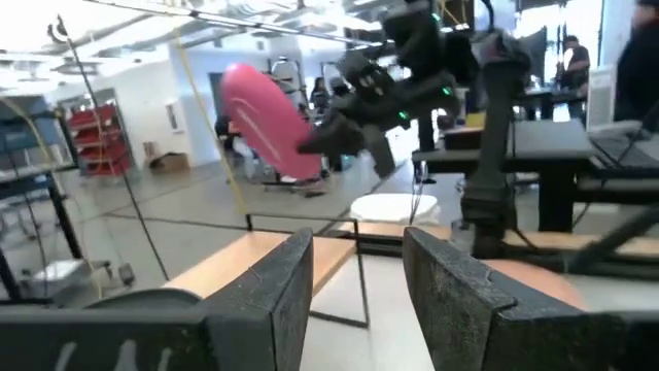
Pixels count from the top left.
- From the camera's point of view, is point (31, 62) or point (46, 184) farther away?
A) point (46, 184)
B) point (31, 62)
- B
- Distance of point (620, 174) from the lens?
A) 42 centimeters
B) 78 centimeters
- B
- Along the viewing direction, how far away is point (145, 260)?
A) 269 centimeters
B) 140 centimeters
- A
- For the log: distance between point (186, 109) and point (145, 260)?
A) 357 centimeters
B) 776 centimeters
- A
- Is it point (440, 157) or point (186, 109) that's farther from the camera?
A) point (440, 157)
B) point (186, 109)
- B
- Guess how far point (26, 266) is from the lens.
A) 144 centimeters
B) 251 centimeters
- B
